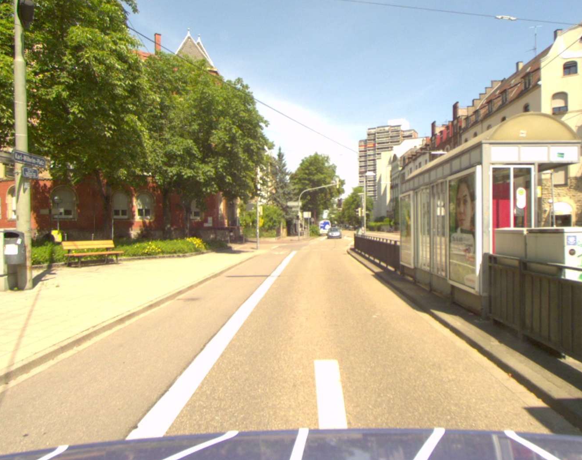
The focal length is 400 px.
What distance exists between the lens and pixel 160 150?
22.9 meters

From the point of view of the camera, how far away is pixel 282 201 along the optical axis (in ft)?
182

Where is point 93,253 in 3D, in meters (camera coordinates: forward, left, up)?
(14.79, 7.13, -0.84)

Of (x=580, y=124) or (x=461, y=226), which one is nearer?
(x=461, y=226)

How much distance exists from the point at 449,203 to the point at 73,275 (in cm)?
1092

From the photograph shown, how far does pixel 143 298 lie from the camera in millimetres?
9009

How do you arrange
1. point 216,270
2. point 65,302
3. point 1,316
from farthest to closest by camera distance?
1. point 216,270
2. point 65,302
3. point 1,316

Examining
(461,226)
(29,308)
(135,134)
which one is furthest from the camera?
(135,134)

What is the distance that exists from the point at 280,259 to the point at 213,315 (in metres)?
12.5

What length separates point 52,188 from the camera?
105 feet

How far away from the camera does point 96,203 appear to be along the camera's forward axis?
113 feet

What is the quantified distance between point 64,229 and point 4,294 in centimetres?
2662

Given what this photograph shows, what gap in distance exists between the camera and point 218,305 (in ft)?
28.1

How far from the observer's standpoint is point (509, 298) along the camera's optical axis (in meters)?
4.87

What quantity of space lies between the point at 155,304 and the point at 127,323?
4.92ft

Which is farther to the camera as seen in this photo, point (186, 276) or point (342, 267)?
point (342, 267)

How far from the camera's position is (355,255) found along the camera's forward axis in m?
20.0

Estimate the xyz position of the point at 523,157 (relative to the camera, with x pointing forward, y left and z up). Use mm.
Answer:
(5525, -3270, 1018)

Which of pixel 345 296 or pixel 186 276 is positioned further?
pixel 186 276

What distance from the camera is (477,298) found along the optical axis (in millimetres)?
5558

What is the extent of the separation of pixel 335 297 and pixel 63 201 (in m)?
30.7

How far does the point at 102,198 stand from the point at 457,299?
33.9 m

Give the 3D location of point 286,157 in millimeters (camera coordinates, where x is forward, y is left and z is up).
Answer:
(58377, 565, 10491)
